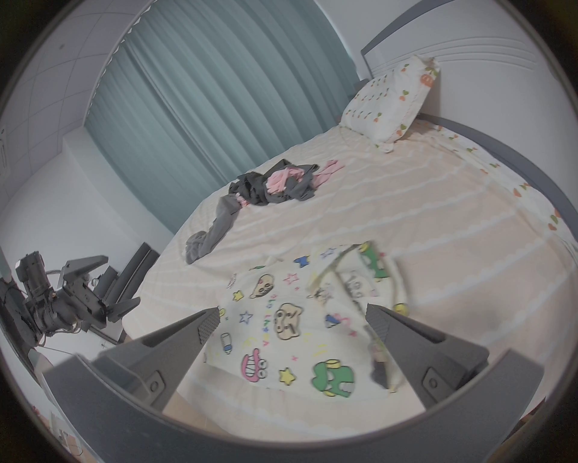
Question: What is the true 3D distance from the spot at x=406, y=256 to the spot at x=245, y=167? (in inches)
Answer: 66.2 in

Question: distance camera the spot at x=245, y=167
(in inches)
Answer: 62.0 in

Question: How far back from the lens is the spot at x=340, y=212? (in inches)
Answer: 13.4 in

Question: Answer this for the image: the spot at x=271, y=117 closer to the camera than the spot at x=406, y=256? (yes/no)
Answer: no

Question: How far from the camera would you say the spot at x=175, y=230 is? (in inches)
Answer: 89.4 in

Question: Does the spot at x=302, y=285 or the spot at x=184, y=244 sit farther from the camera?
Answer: the spot at x=184, y=244

